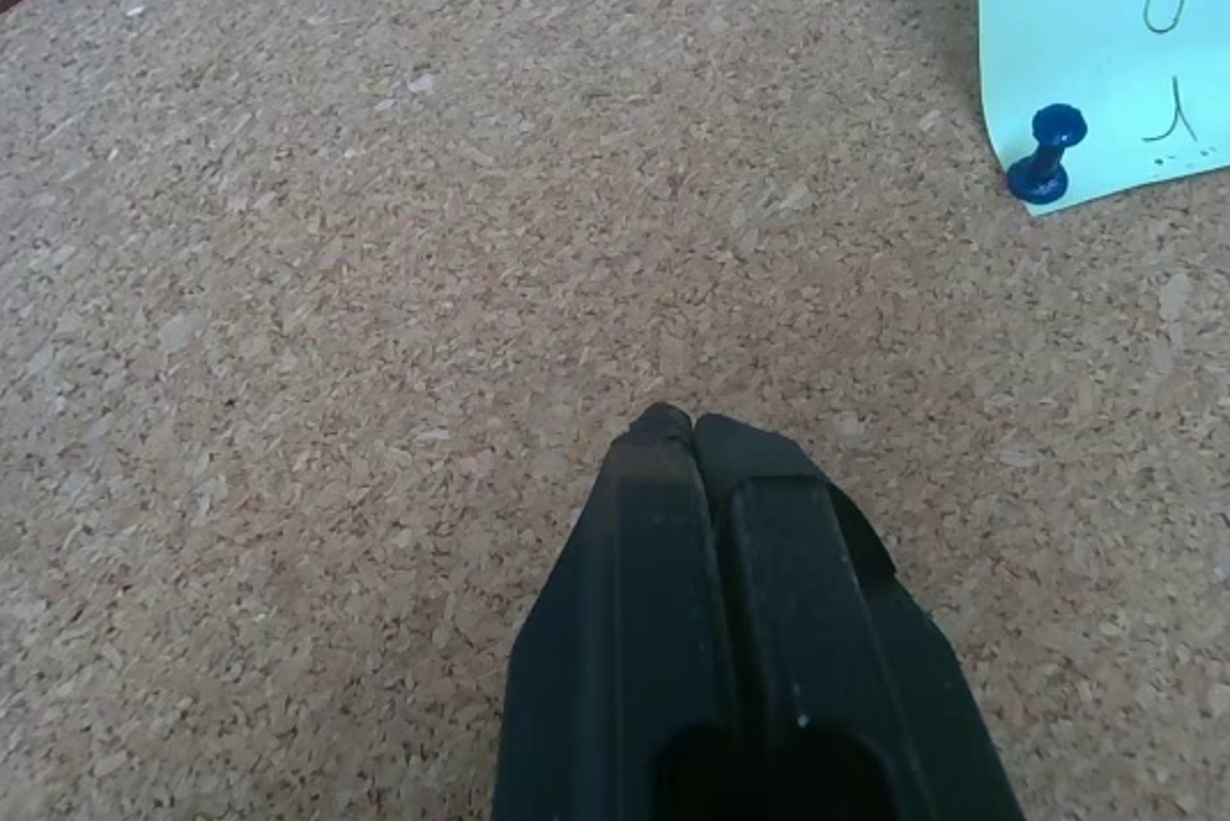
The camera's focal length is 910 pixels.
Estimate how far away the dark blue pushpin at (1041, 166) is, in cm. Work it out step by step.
Real span ≈ 1.3 cm
Edge pixels: (1029, 200), (1063, 105)
Apparent span = √((1063 − 1029)² + (200 − 105)²) = 101 px
Distance from the camera = focal length × real span ÷ apparent span = 910 × 1.3 ÷ 101 = 11.7 cm
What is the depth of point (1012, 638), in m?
0.094
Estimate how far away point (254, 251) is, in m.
0.129
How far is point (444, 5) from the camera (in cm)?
15.5
